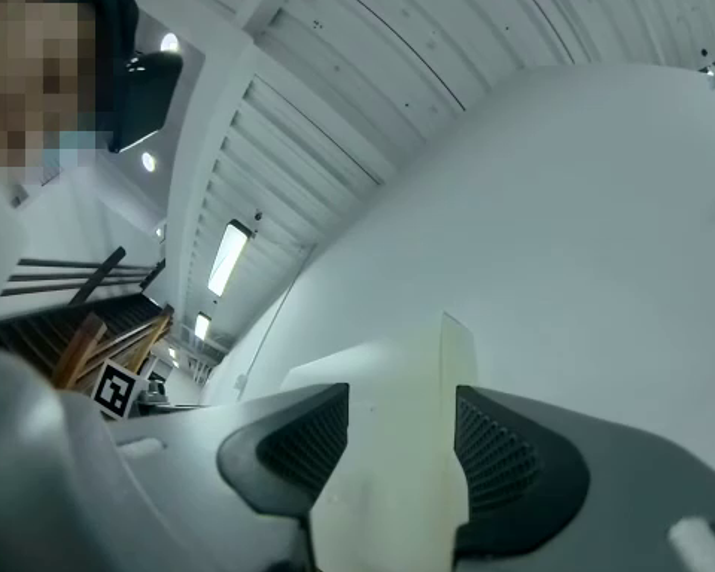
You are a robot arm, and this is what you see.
In camera coordinates, the spot at pixel (466, 312) has a depth of 284 mm.
The z-distance from the camera to the spot at pixel (240, 107) is 1290 mm.
Between the spot at pixel (301, 350) and the spot at pixel (428, 67), the one lying at greater depth is the spot at pixel (428, 67).
The distance from the camera to the spot at pixel (551, 216) is 233 mm.
The spot at pixel (361, 273) sits 711 mm from the camera.
The photo places the spot at pixel (221, 100) at a depth of 1120 mm.
In the real scene, the spot at pixel (301, 350) and the spot at pixel (361, 273) are separated by 327 mm, point to point.
